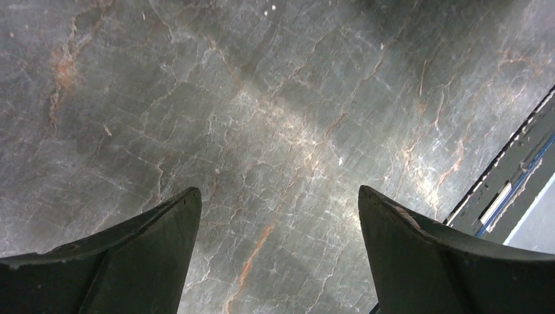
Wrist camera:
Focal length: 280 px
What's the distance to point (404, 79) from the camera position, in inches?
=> I'd estimate 10.3 in.
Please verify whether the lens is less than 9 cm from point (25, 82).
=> nope
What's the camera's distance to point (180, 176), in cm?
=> Roughly 19.1 cm from the viewpoint.
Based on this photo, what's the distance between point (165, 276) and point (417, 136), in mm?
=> roughly 261 mm
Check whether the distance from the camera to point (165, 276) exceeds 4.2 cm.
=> yep
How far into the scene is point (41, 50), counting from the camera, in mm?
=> Roughly 149 mm from the viewpoint.
